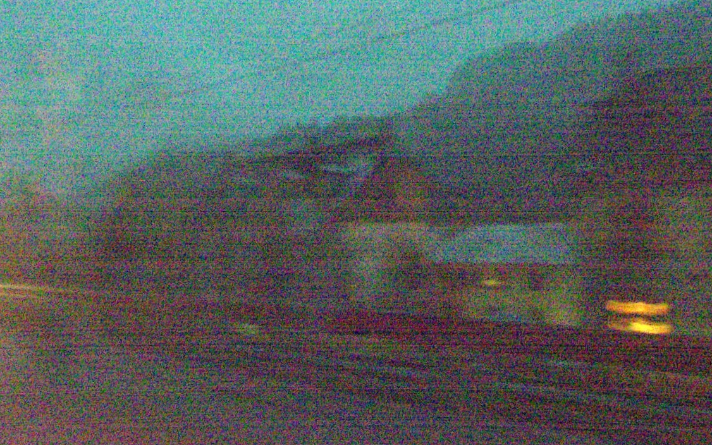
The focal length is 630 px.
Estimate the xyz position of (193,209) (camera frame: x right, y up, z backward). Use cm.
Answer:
(-945, 71, -3658)

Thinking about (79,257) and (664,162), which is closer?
(664,162)

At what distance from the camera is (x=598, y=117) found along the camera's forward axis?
82.6 feet

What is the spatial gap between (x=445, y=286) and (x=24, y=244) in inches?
1518

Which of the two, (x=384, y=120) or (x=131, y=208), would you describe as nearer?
(x=131, y=208)

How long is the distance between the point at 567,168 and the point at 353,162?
1464cm

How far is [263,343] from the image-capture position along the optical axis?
2450cm

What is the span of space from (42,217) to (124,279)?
43.0 ft

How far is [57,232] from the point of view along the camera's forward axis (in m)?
40.6

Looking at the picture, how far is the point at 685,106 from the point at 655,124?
208cm

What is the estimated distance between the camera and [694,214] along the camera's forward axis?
21.0 meters

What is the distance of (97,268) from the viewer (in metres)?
35.0

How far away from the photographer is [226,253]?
114 feet

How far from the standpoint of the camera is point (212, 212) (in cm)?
4076

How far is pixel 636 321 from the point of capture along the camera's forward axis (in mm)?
16097

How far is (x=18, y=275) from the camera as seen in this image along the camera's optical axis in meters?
42.7

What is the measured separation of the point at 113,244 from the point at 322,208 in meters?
13.8

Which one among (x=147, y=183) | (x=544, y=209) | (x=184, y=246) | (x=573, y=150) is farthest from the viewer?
(x=184, y=246)

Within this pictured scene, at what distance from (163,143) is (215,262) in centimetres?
939

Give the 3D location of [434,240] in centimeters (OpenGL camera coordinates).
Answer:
(255, -58, -2068)

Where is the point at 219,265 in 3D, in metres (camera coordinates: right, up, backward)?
(-8.64, -2.68, -39.75)

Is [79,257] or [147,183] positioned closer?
[147,183]

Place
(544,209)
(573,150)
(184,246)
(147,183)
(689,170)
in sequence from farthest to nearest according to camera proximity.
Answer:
(184,246) → (147,183) → (573,150) → (689,170) → (544,209)
